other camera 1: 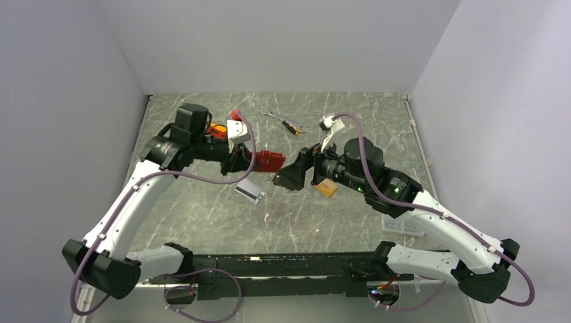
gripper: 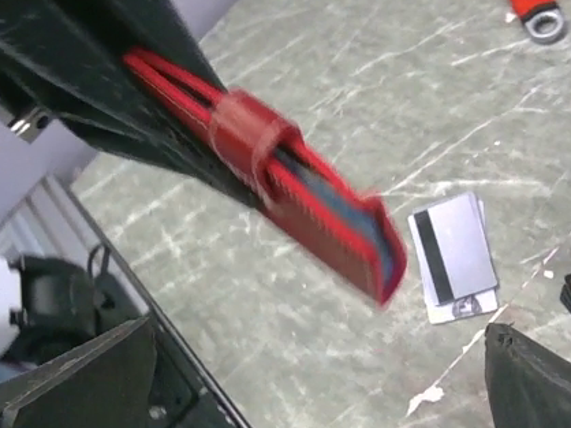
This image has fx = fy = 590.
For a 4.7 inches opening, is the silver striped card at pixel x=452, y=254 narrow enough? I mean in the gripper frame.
Yes
